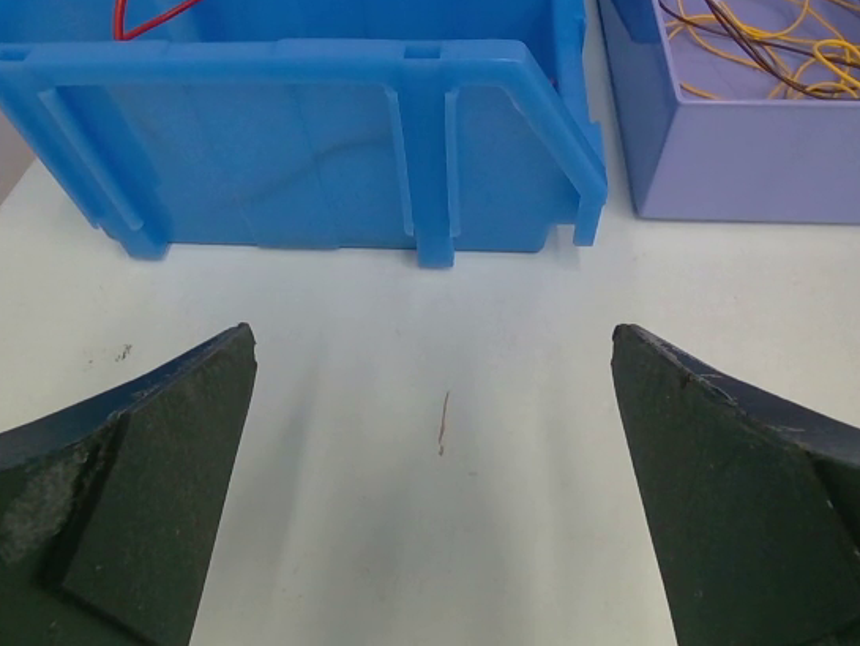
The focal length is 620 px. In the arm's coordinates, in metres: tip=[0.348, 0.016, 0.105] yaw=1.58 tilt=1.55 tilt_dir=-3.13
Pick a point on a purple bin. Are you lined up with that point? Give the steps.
Purple bin: at (748, 157)
Spot straight below the gripper: (444, 480)
Offset right in the image ≈ 0.131 m
Offset up in the image ≈ 0.119 m
Image right, in the arm's axes = (cos(yaw), sin(yaw)) = (cos(1.58), sin(1.58)) = (-0.009, 1.000)
Image up, in the arm's axes = (-sin(yaw), cos(yaw)) = (-1.000, -0.009)
Move = offset right · image right + offset up · image up = 0.131 · (-0.009, 1.000) + 0.119 · (-1.000, -0.009) = (-0.120, 0.130) m
New position = tip + move = (0.348, 0.016) + (-0.120, 0.130) = (0.228, 0.146) m
Distance to move = √((-0.120)² + 0.130²) = 0.177 m
Lined up (within 0.02 m)? 0.177 ≥ 0.02, so no
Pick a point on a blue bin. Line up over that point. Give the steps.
Blue bin: at (376, 89)
Spot straight below the gripper: (444, 480)
Offset right in the image ≈ -0.017 m
Offset up in the image ≈ 0.092 m
Image right, in the arm's axes = (cos(yaw), sin(yaw)) = (cos(1.58), sin(1.58)) = (-0.009, 1.000)
Image up, in the arm's axes = (-sin(yaw), cos(yaw)) = (-1.000, -0.009)
Move = offset right · image right + offset up · image up = -0.017 · (-0.009, 1.000) + 0.092 · (-1.000, -0.009) = (-0.092, -0.018) m
New position = tip + move = (0.348, 0.016) + (-0.092, -0.018) = (0.256, -0.002) m
Distance to move = √((-0.092)² + (-0.018)²) = 0.094 m
Lined up before moving (within 0.02 m)? 0.094 ≥ 0.02, so no
